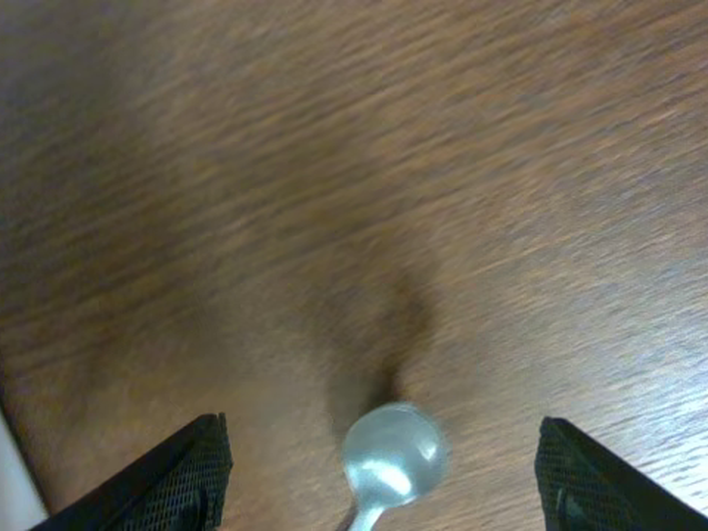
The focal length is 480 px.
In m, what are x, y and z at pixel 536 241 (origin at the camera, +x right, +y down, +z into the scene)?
(0.048, -0.006, 0.124)

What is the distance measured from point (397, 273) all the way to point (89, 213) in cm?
9.3

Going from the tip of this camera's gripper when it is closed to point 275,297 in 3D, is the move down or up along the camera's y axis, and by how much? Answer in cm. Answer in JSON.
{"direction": "up", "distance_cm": 2.5}

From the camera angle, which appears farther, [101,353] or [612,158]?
[101,353]

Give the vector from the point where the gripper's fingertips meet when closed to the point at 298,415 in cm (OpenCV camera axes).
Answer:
(-2.0, 0.9, 4.5)

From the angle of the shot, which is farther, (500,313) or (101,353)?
(101,353)

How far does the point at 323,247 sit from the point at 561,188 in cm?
6.5

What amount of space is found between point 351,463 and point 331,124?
0.091m

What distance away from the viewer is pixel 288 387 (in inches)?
5.50

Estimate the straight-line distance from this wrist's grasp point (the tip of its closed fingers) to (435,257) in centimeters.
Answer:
5.3

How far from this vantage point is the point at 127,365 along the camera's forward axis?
0.484 ft

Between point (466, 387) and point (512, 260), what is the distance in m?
0.037

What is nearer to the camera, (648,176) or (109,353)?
(648,176)

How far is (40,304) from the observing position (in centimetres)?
15.0

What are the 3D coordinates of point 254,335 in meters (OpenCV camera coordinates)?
(-0.028, 0.020, 0.140)

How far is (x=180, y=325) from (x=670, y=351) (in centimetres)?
13.6

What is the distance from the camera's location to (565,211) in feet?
0.401

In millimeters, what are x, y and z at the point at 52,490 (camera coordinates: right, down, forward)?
(-96, 72, 156)

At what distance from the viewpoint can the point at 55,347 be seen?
0.495 ft

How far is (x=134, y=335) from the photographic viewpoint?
14.6 centimetres

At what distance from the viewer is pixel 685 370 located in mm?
121

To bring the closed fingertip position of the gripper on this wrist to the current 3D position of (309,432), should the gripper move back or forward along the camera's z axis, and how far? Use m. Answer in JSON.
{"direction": "forward", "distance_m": 0.045}

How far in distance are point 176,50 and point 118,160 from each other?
0.035 meters

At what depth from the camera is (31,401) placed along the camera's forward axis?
15.4 centimetres

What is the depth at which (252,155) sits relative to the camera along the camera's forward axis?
13.5 centimetres
